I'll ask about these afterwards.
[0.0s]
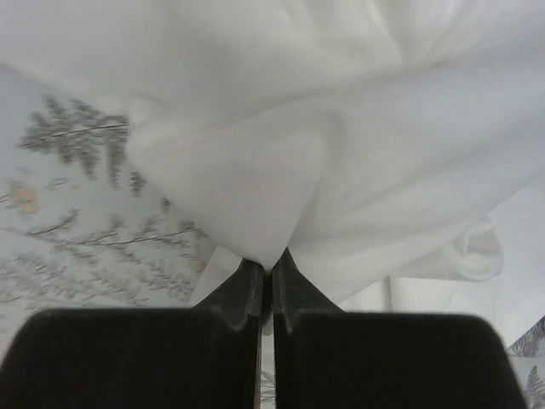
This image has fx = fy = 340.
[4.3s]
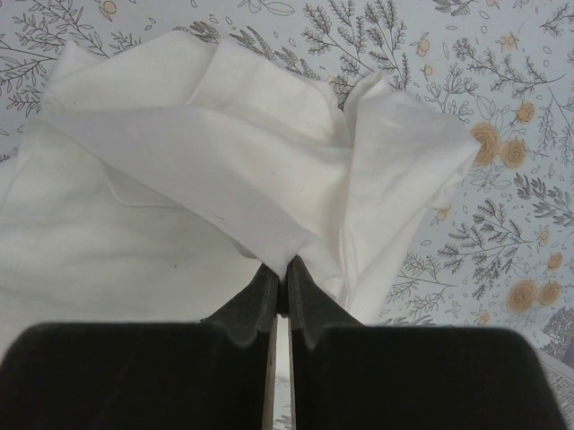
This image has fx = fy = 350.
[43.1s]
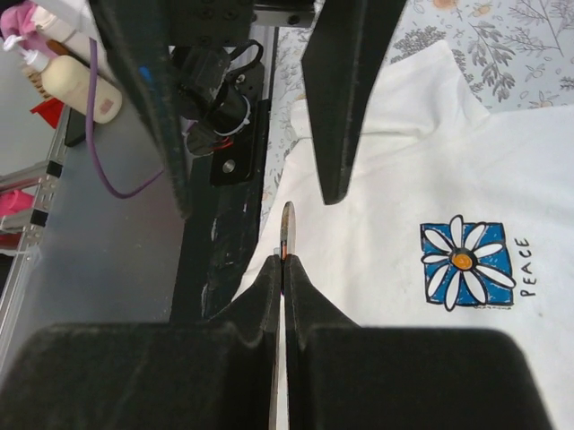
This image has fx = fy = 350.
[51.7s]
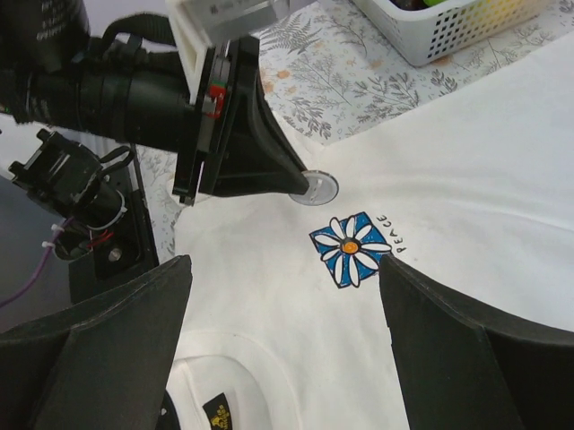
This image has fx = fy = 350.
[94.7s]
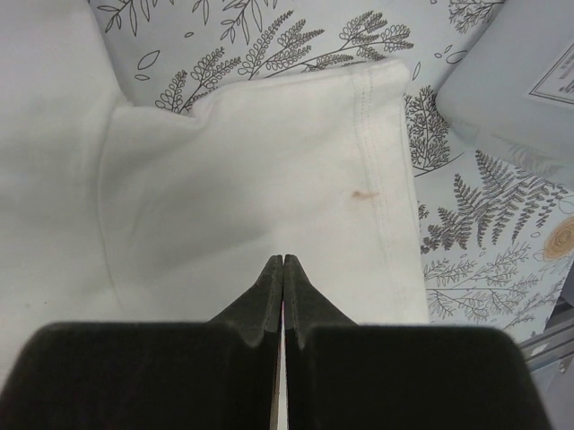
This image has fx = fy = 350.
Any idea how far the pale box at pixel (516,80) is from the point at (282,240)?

11 cm

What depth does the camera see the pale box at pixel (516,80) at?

13 cm

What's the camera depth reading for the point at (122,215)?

14 cm

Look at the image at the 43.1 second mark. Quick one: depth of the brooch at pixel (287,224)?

15 cm

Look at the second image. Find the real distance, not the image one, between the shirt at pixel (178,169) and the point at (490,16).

29 cm

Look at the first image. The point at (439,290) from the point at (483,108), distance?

12 cm

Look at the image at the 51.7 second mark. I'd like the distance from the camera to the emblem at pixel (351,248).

39 cm

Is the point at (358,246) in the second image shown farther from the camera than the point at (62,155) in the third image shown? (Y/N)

N

